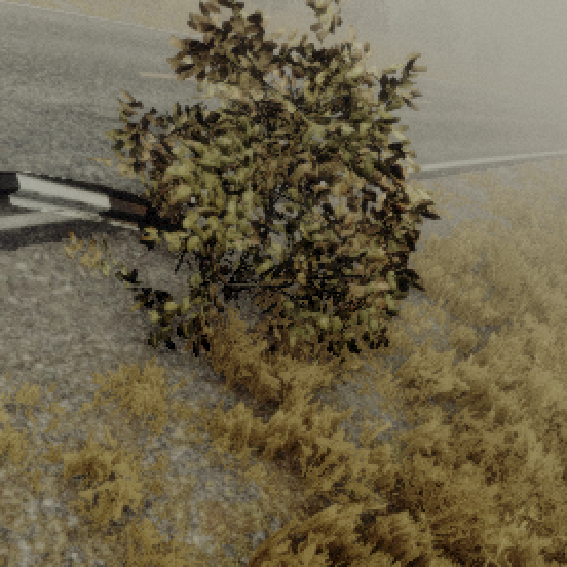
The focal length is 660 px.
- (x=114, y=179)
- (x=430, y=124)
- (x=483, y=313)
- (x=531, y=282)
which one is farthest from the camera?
(x=430, y=124)

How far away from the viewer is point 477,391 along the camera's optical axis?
6502 millimetres

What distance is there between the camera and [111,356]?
5.05 m

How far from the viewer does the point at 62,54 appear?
10.3 meters

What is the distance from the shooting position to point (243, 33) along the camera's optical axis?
14.4 feet

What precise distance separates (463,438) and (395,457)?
605 mm

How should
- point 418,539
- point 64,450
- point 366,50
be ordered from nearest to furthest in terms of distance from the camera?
point 64,450, point 418,539, point 366,50

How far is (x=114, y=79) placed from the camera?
10.2 m

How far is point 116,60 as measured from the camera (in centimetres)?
1122

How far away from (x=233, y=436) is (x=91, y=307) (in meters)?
1.69

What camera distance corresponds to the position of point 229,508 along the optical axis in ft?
14.0

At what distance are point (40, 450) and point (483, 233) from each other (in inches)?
356

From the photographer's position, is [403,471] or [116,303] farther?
[116,303]

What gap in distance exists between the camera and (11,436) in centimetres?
382

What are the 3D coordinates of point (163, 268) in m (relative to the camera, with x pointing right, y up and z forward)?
(-1.18, 0.17, 6.45)

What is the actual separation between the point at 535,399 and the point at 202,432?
3662 mm

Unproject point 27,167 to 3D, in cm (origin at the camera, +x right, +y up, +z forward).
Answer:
(-262, 120, 669)

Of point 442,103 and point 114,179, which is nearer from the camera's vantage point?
point 114,179

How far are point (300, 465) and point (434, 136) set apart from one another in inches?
539

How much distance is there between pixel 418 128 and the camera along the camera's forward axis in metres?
17.0

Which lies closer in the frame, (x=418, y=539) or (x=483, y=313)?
(x=418, y=539)
